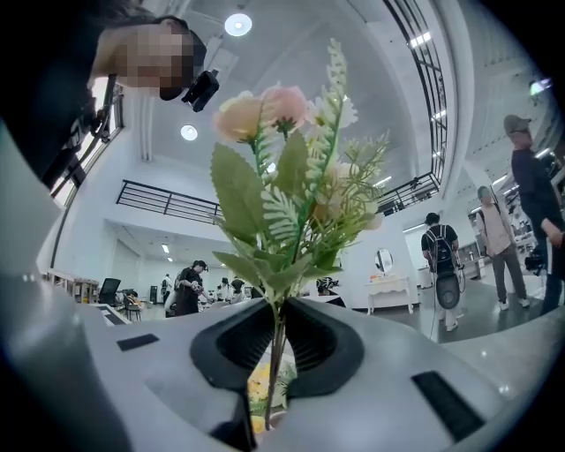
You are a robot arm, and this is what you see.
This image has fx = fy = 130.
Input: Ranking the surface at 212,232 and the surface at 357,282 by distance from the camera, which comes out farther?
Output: The surface at 212,232.
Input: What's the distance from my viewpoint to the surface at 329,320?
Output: Roughly 0.2 feet.
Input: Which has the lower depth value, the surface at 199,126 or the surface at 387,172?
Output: The surface at 199,126 is nearer the lens.
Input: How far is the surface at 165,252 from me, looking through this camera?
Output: Roughly 12.9 feet.
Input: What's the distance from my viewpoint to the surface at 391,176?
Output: Estimated at 13.0 feet.
